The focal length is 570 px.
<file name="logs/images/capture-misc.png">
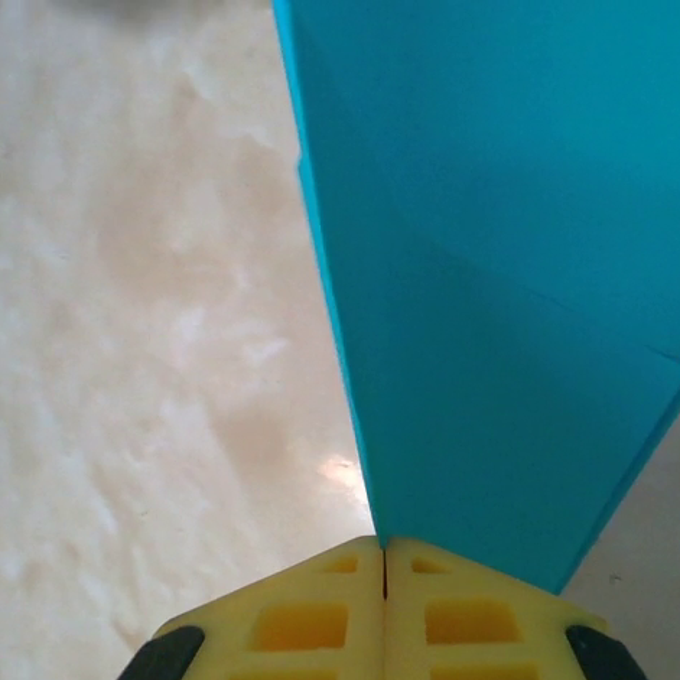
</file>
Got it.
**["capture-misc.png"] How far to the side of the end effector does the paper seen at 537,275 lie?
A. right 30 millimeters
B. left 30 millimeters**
A. right 30 millimeters

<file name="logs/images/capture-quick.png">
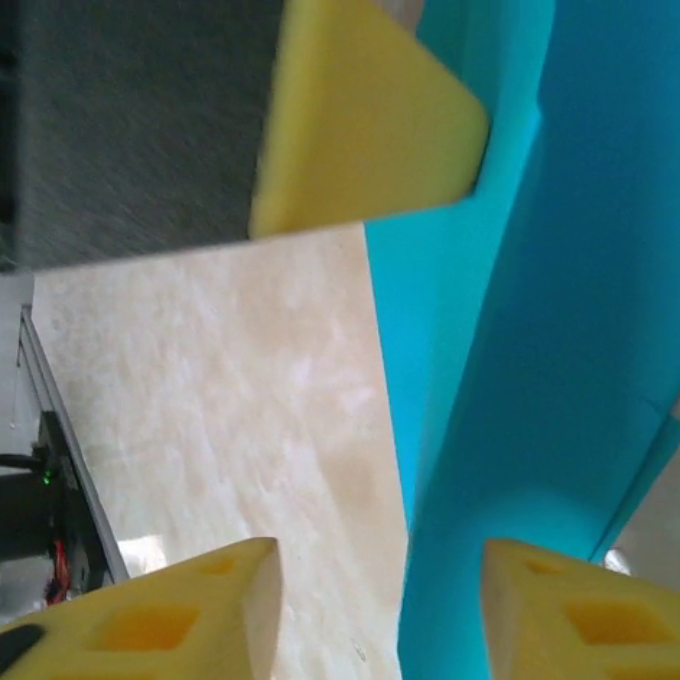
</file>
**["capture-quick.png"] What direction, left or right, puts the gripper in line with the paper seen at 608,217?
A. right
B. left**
A. right

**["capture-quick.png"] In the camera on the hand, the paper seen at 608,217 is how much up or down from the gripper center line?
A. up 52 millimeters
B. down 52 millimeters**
A. up 52 millimeters

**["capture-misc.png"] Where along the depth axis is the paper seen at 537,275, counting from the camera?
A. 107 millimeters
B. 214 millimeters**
A. 107 millimeters

